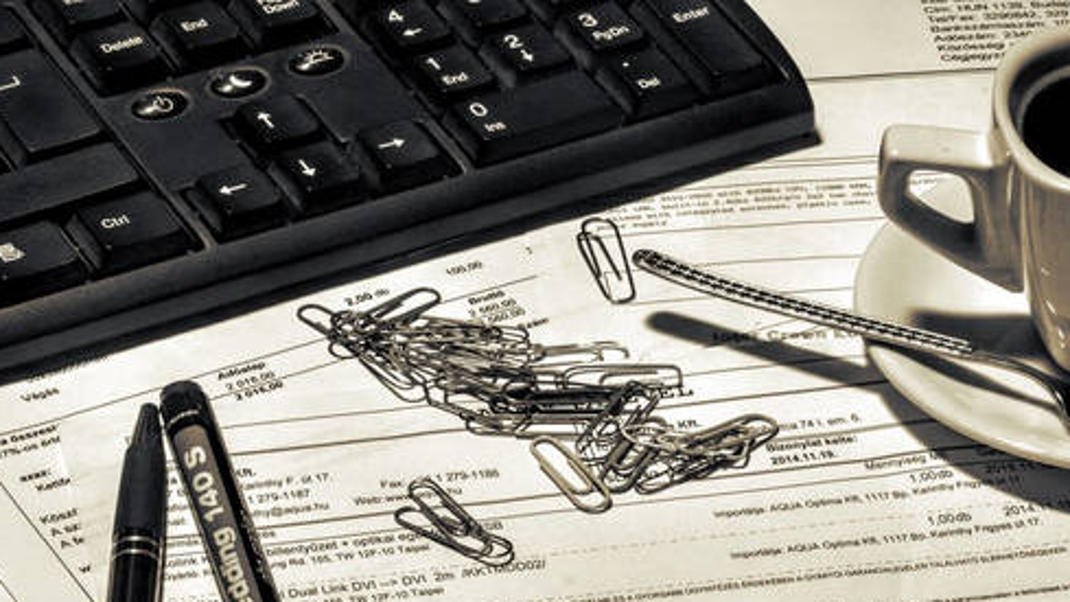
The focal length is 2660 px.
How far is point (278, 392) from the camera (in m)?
0.566
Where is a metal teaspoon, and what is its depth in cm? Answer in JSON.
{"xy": [1068, 395], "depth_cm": 54.2}
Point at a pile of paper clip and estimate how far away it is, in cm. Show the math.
Location: (541, 395)
Endpoints: (300, 311), (742, 465)
Size in pixels = √((742 − 300)² + (465 − 311)²) = 468 px
Real size ≈ 9.9 cm
Distance = focal length × real size ÷ size in pixels = 2660 × 9.9 ÷ 468 = 56.3 cm
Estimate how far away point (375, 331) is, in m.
0.573
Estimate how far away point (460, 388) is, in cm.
56.6
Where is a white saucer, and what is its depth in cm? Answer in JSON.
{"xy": [1031, 410], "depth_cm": 54.5}
